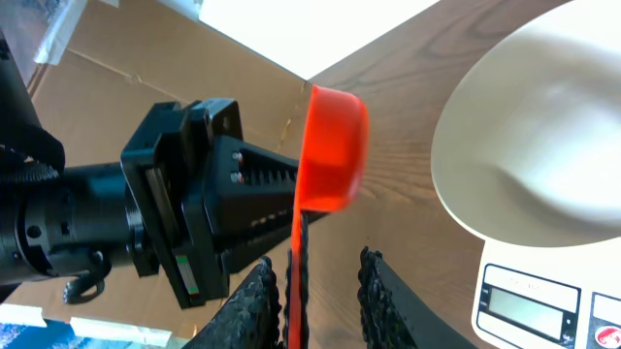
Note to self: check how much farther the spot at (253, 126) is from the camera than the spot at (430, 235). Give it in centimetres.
Close to 55.8 centimeters.
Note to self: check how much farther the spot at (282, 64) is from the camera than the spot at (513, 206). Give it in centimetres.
Close to 68.9 centimeters.
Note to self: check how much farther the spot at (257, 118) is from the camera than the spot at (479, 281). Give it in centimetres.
Close to 64.8 centimeters.
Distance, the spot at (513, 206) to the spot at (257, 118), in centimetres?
roughly 76.5 centimeters
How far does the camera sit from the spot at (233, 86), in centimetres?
Depth: 89.0 centimeters.
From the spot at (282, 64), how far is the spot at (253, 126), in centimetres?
My estimate is 20.5 centimeters.
